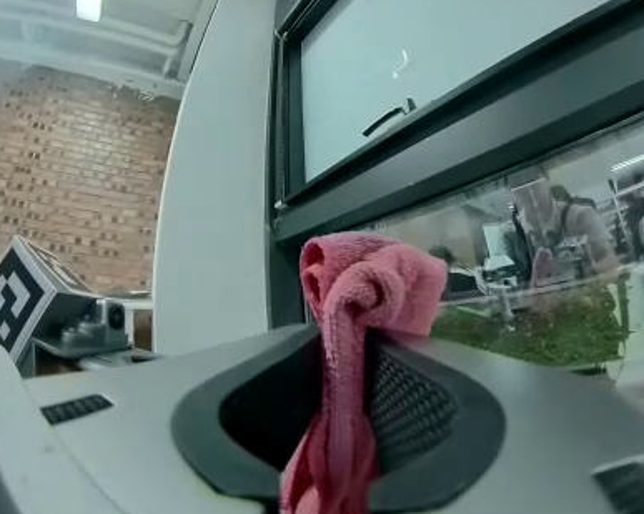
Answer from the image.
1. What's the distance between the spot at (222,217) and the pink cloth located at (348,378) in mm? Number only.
607
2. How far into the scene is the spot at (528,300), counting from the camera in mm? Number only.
315
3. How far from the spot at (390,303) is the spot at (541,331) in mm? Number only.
371
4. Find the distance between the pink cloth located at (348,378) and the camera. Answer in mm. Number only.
105
